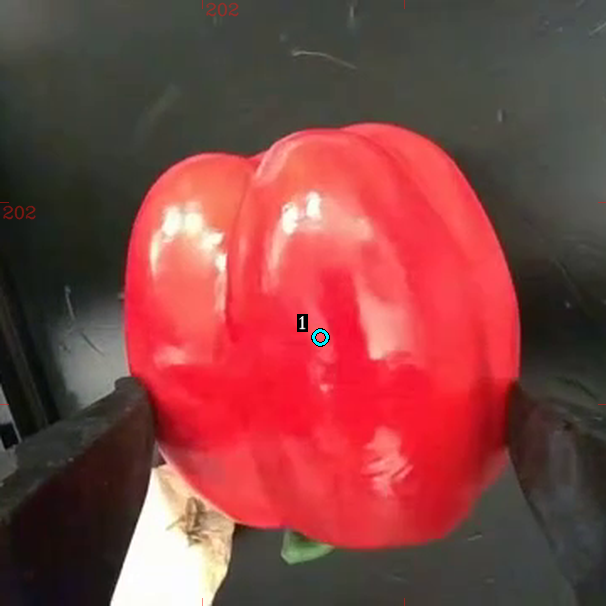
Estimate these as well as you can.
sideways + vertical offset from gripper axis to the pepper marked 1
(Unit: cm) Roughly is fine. 0 cm to the left, 2 cm up
